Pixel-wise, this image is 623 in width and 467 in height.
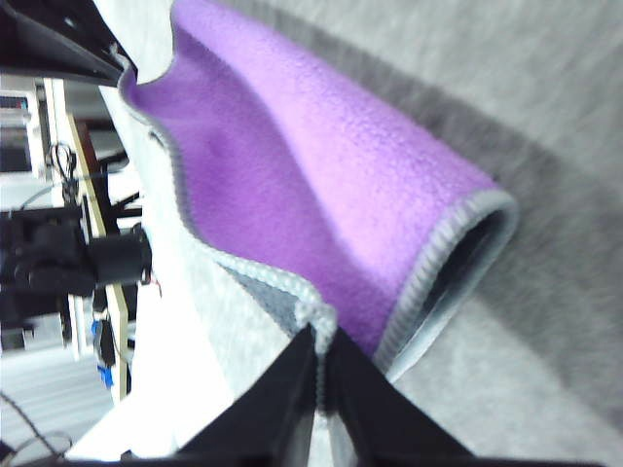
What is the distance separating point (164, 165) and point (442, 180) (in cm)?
34.4

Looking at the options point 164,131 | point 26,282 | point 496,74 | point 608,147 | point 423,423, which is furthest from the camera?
point 26,282

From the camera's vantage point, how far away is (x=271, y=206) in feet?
0.584

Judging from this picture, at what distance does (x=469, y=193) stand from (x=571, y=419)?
0.062m

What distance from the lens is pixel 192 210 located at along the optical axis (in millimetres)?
184

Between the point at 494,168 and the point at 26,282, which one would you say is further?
the point at 26,282

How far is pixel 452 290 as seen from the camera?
0.132 m

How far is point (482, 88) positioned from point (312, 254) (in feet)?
0.245

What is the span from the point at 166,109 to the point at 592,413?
22.2 centimetres

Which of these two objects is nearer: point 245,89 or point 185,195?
point 185,195

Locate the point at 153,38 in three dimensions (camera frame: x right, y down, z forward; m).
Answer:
(-0.148, -0.173, 0.395)

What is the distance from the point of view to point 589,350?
104mm

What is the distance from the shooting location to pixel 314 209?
0.533 feet

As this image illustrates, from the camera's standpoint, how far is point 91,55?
228 mm

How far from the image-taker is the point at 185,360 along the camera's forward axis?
17.17 inches

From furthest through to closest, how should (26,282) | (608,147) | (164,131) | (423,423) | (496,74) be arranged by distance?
(26,282)
(164,131)
(496,74)
(608,147)
(423,423)

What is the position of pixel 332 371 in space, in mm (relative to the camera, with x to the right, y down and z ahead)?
(3, 31, 98)

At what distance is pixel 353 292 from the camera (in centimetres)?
13.6

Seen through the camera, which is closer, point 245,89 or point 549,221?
point 549,221

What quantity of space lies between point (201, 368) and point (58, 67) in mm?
264

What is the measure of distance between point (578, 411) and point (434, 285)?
1.87 inches

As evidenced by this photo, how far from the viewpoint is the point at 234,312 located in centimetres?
30.5

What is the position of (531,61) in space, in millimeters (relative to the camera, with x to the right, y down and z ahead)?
(52, -42, 108)
